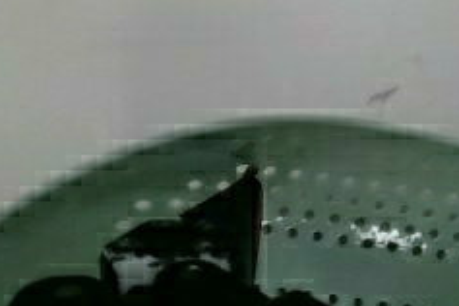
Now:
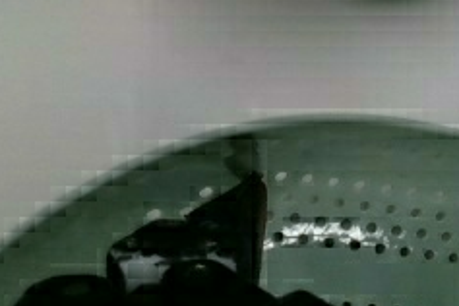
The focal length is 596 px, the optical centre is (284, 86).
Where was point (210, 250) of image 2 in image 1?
on the gripper
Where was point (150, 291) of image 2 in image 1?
on the gripper
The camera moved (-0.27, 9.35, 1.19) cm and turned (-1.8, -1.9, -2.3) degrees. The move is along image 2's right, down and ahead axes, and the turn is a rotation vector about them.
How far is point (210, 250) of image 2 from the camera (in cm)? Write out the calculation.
Match in image 1: it moves with the camera, so can't triangulate
Depth by eye ≈ 11.4 cm
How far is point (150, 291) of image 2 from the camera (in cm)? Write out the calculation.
Match in image 1: it moves with the camera, so can't triangulate
Depth by eye ≈ 10.2 cm
